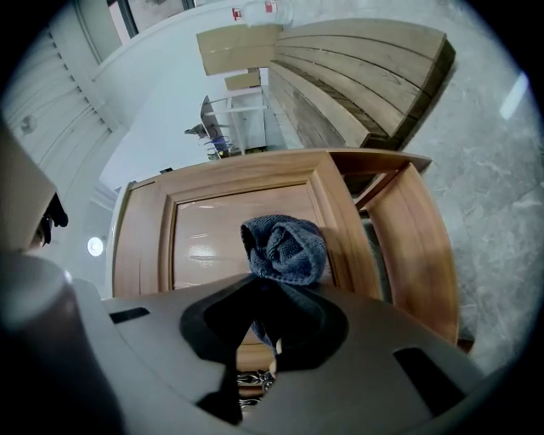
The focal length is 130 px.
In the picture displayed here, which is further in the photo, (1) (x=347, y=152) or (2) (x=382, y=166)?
(2) (x=382, y=166)

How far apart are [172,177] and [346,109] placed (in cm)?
52.1

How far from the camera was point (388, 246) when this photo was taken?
32.9cm

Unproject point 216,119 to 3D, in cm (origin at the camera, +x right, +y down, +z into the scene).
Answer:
(-75.9, -135.4, 146.9)

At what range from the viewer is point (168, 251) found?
13.3 centimetres

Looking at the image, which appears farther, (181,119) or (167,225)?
(181,119)

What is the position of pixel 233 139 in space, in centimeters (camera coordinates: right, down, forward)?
(-59.9, -122.7, 184.2)

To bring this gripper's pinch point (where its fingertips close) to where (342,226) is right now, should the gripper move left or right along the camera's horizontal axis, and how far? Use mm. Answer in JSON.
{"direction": "right", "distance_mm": 87}

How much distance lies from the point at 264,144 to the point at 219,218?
2.42 meters

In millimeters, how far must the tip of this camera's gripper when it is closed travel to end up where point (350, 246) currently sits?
97

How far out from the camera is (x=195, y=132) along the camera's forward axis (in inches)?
48.37

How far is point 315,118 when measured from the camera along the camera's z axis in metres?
0.50

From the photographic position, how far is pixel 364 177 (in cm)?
46.1

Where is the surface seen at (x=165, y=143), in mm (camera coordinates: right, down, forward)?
(-1989, -1385, 1834)

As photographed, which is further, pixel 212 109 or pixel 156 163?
pixel 156 163

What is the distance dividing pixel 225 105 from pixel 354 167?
1.97 m

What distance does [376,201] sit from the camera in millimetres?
358

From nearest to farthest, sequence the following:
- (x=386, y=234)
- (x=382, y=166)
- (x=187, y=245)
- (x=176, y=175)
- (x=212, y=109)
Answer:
(x=187, y=245), (x=176, y=175), (x=382, y=166), (x=386, y=234), (x=212, y=109)

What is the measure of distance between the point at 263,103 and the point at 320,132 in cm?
151.3

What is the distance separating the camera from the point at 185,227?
14.7 cm

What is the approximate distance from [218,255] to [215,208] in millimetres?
59

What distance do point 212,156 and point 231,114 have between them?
65.5 cm

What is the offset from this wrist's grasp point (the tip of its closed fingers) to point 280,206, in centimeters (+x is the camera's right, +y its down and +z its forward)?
(1.8, -6.5, 4.8)

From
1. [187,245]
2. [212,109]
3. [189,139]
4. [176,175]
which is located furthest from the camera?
[189,139]

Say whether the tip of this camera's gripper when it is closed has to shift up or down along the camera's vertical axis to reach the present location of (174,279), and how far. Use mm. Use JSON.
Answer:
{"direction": "down", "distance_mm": 22}

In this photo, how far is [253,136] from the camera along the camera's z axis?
2.01 metres

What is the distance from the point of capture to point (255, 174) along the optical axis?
164 mm
